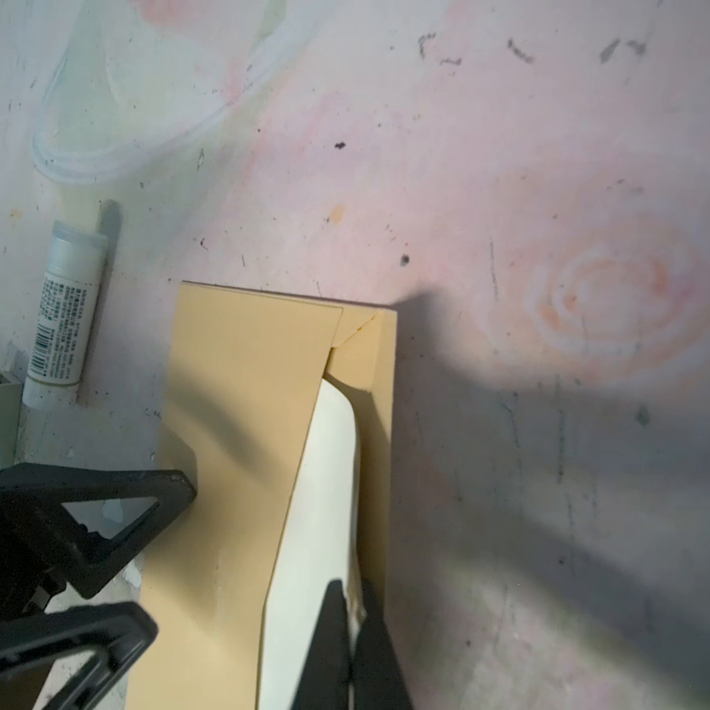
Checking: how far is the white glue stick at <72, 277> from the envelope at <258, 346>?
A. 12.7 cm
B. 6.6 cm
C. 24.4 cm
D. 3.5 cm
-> A
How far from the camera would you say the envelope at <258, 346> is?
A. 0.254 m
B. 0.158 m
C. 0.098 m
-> B
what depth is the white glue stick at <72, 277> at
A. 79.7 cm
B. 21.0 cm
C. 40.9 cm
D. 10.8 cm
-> B
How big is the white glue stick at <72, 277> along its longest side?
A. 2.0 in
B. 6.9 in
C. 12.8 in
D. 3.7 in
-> D
